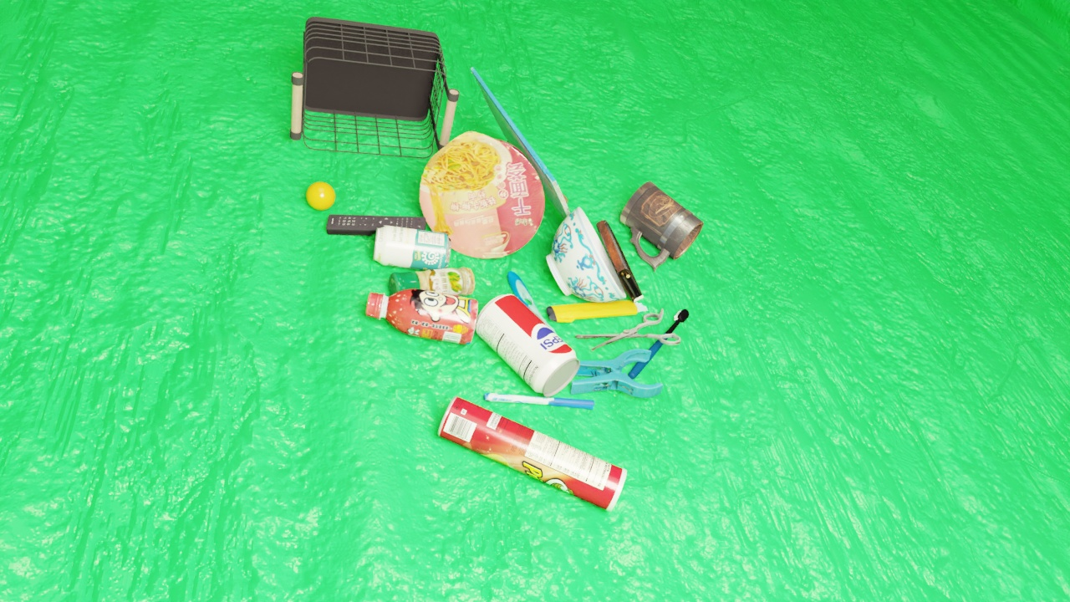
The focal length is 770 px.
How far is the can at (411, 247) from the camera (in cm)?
105.5
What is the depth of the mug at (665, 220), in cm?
121.6
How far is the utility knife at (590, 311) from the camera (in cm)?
109.1
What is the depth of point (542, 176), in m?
1.271
